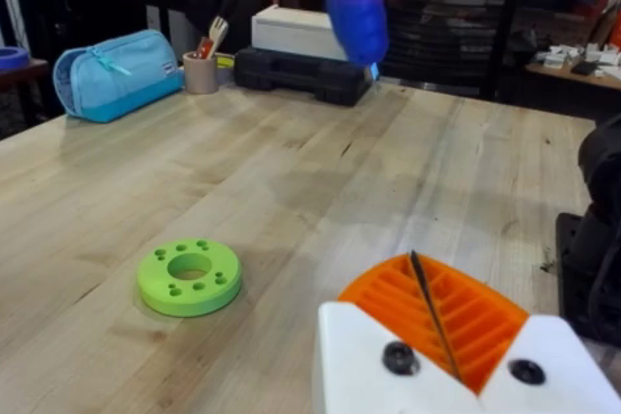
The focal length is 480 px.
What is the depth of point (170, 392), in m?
0.334
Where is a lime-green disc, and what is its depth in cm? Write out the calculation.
Position in the image: (191, 270)
Endpoints: (138, 277), (240, 277)
Size in pixels = 240 - 138 = 102 px
Physical size: about 8.5 cm
Distance = focal length * physical size / size in pixels = 480 * 8.5 / 102 = 40.0 cm
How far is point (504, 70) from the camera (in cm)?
174.5
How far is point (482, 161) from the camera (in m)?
0.670
